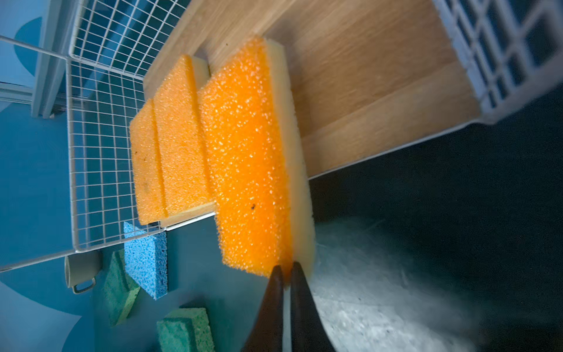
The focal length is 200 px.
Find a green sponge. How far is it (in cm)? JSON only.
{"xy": [122, 289], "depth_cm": 30.8}
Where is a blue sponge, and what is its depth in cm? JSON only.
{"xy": [145, 251], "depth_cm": 26.1}
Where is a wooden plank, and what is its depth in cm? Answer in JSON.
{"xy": [382, 89], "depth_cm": 9.5}
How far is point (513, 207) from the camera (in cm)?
7.5
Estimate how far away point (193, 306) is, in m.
0.215
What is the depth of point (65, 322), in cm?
52.6
